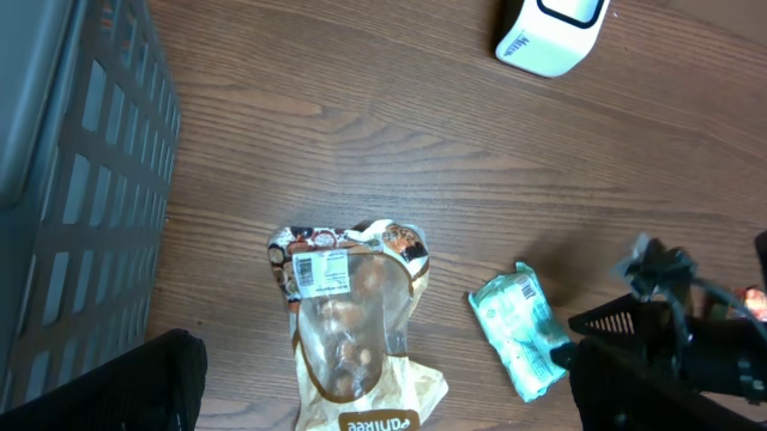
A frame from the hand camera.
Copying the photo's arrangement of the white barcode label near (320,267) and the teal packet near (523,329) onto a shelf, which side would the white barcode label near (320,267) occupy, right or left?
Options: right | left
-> left
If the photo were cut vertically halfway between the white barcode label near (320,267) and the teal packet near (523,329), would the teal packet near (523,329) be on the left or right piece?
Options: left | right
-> right
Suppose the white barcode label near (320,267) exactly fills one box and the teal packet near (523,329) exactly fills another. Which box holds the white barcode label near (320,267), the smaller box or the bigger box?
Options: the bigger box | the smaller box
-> the smaller box
